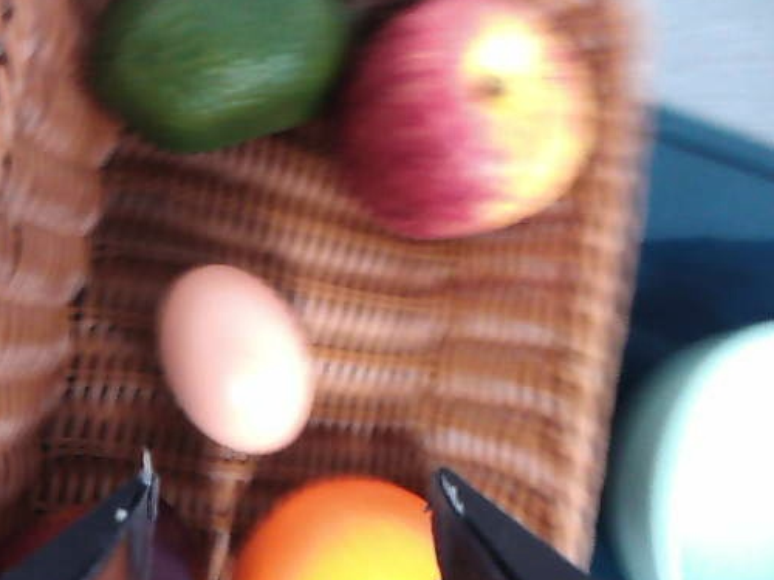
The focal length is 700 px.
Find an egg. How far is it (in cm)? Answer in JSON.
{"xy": [231, 341], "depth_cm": 20.6}
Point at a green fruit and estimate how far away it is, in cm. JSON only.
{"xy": [222, 47], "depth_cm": 18.9}
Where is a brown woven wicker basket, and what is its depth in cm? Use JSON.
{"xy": [465, 351], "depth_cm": 25.7}
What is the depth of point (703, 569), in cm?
30.3
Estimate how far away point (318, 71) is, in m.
0.20
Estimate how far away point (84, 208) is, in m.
0.22
